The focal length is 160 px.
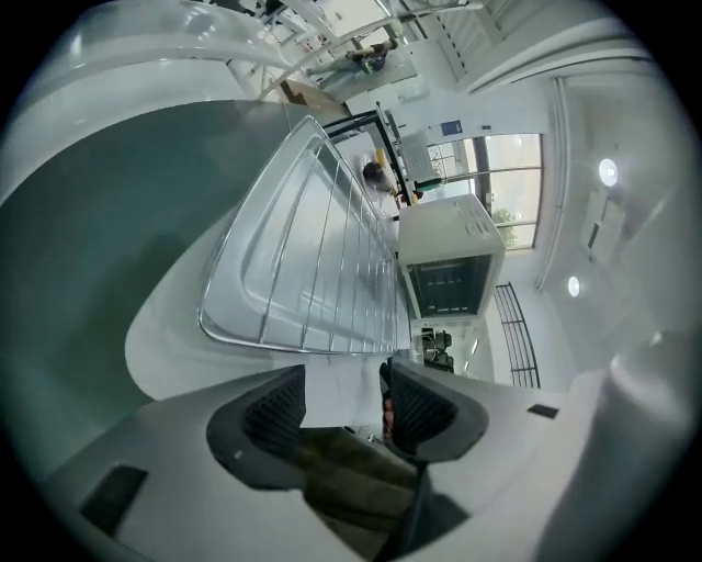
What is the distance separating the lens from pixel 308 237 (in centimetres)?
15.7

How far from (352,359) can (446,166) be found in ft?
15.689

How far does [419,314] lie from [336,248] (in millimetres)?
511

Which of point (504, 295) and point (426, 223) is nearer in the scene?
point (426, 223)

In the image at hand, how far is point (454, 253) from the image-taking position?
33.3 centimetres

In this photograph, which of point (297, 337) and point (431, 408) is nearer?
point (431, 408)

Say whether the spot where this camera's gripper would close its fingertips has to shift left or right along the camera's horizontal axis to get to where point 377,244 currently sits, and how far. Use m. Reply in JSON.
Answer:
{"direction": "right", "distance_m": 0.050}

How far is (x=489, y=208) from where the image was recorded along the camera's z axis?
3463 millimetres

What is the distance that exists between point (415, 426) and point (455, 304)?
2.041 feet

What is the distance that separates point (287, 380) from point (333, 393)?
0.093 metres

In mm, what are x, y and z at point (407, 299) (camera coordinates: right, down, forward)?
(184, 47, 505)

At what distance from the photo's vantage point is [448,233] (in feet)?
1.208

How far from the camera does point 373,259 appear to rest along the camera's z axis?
0.296 meters

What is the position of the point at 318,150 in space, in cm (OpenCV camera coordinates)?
(-3.4, -14.9, 15.5)

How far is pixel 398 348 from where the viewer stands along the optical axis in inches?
14.85

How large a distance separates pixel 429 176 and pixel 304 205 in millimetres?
1703

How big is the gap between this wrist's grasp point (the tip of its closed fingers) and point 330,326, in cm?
6.6

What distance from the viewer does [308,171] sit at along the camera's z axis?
15.7 centimetres

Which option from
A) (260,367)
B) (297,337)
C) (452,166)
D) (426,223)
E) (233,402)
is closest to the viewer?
(233,402)

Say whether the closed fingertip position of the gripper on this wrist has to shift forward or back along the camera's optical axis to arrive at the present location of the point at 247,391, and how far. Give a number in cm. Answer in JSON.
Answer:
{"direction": "back", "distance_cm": 4.3}

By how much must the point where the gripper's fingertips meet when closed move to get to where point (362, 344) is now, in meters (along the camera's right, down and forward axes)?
(0.010, 0.028, 0.109)

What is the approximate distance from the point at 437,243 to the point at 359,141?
0.310 meters

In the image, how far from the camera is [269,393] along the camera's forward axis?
0.234 ft

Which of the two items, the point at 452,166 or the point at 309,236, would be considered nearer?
the point at 309,236

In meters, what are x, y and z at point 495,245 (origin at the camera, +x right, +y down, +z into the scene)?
(0.316, -0.085, 0.286)

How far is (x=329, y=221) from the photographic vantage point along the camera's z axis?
188 mm

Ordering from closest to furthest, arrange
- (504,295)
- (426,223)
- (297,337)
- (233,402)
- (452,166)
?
1. (233,402)
2. (297,337)
3. (426,223)
4. (452,166)
5. (504,295)
